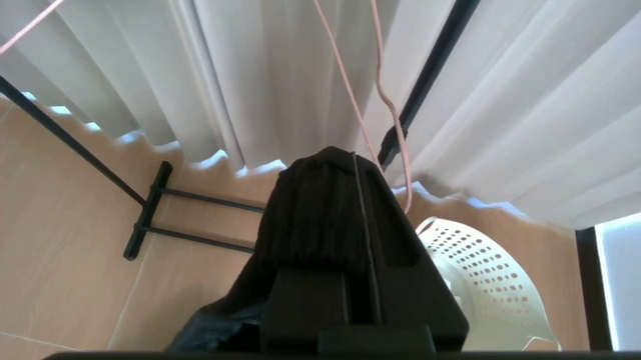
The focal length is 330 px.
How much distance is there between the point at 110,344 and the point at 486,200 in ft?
4.89

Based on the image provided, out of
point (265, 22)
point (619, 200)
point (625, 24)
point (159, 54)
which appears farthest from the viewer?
point (619, 200)

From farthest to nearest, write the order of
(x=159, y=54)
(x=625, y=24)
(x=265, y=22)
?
(x=159, y=54) > (x=265, y=22) > (x=625, y=24)

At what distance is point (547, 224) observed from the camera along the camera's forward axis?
4.599 ft

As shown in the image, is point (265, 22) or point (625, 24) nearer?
point (625, 24)

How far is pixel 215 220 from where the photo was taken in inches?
52.02

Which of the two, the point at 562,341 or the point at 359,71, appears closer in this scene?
the point at 359,71

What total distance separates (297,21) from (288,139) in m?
0.50

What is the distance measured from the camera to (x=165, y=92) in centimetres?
100.9

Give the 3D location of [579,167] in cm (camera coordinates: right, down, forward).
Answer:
(77.3, -4.1, 97.5)

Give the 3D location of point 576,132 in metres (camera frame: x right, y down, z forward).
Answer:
(0.651, -0.124, 0.831)

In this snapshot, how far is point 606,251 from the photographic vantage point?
123.7 cm

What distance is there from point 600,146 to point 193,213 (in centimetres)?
136.1

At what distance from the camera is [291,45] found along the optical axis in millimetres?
750

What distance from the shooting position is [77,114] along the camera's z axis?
1410 millimetres

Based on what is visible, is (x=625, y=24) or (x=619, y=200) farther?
(x=619, y=200)

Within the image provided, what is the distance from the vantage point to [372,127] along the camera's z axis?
999mm

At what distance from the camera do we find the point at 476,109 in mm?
836

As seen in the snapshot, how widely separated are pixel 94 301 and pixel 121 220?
12.10 inches

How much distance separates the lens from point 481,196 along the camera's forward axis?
130.0 centimetres

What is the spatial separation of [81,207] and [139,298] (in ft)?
1.51

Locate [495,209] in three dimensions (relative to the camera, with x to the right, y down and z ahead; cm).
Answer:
(75.7, 12.4, 142.1)

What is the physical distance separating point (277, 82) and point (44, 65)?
0.78m
